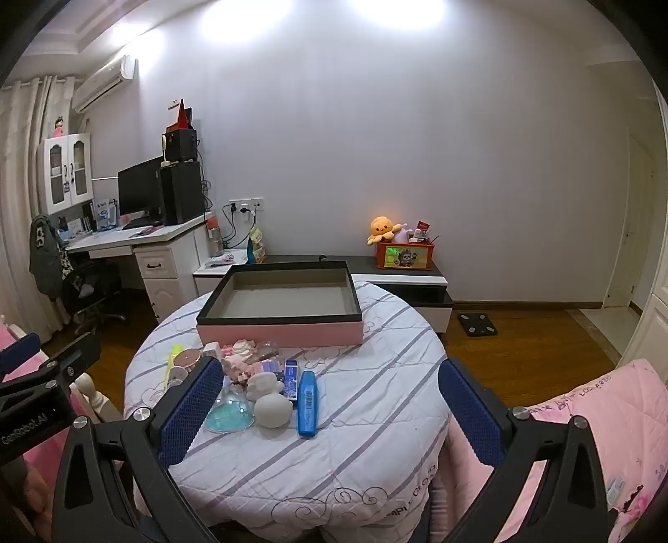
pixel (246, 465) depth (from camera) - 22.4 centimeters
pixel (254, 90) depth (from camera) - 123.5 centimeters
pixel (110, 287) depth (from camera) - 144.3 centimeters
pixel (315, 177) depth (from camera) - 147.9 centimeters
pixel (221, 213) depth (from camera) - 160.1 centimeters
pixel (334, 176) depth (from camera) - 146.9 centimeters
